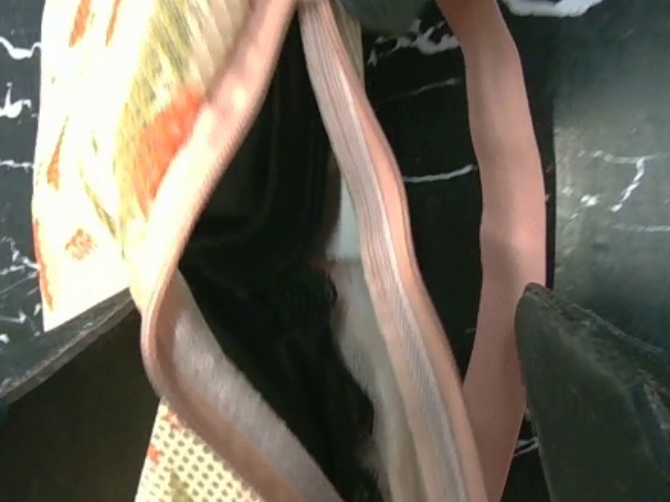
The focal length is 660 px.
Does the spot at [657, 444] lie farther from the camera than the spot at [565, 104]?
no
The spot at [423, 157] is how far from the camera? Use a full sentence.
The photo places the spot at [423, 157] at a depth of 20.9 centimetres.
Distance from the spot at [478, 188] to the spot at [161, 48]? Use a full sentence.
The distance separating the spot at [161, 48] and the spot at [478, 188] is roughly 11.4 centimetres.
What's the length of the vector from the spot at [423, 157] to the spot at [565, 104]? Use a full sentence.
The straight-line distance between the spot at [423, 157] and the spot at [565, 104] is 4.6 centimetres.
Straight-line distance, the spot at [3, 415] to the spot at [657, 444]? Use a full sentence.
The segment joining the spot at [3, 415] and the spot at [657, 444] has a length of 8.0 centimetres.
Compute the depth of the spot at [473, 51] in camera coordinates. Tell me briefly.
The spot at [473, 51] sits 19.4 centimetres from the camera.
